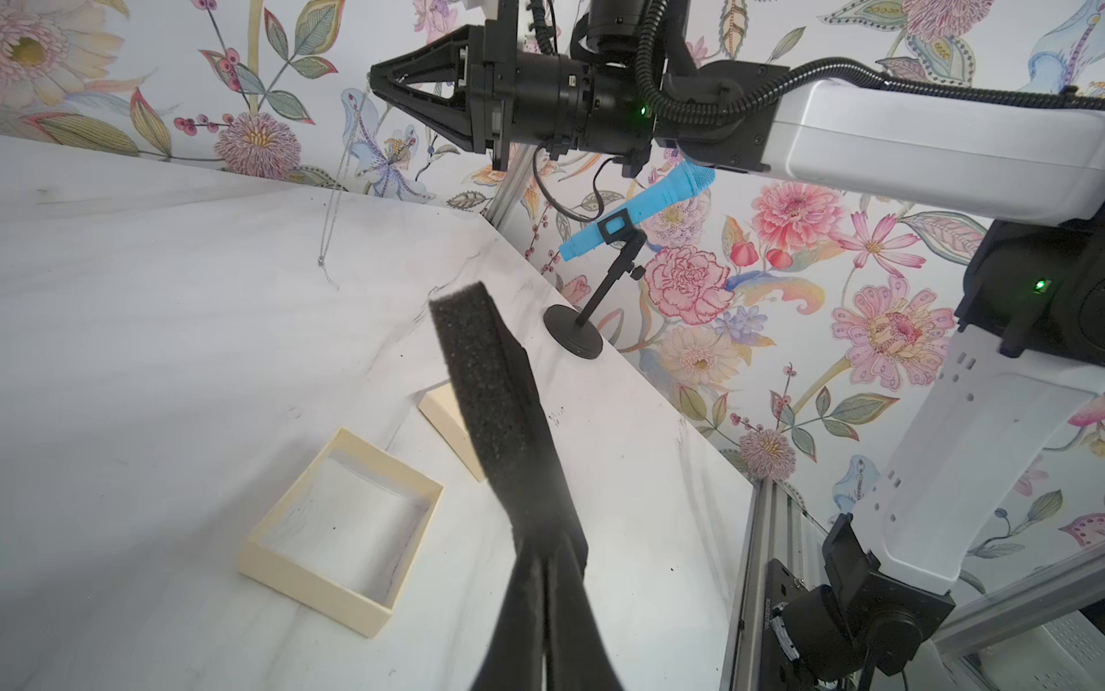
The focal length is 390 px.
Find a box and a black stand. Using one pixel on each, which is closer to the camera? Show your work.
Box: pixel (331, 548), depth ≈ 24.2 cm
Black stand: pixel (570, 327), depth ≈ 62.8 cm
Depths: 24.2 < 62.8
Closer to the camera: box
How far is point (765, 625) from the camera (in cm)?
39.2
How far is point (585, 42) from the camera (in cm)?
26.9
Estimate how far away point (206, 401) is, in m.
0.26
